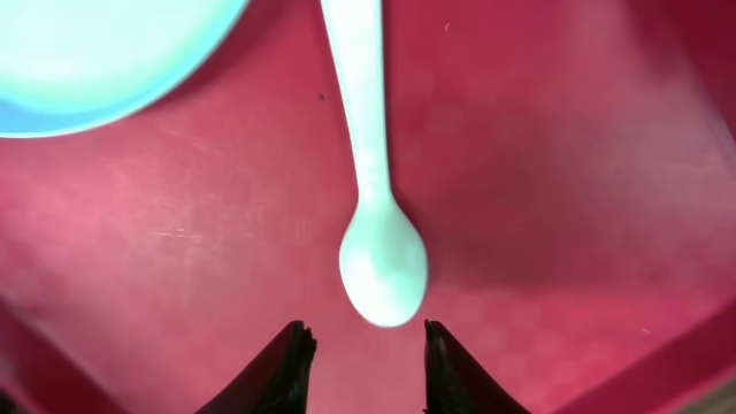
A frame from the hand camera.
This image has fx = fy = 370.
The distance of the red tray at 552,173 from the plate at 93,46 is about 17.6 cm.
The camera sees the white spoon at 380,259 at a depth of 14.4 cm.
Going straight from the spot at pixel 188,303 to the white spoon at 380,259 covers 8.4 cm.
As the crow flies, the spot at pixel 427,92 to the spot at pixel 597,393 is 15.1 cm.
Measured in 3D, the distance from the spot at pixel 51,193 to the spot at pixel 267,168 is 8.7 cm.
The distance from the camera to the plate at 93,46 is 13.1 cm.
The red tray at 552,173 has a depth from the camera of 14.5 cm.
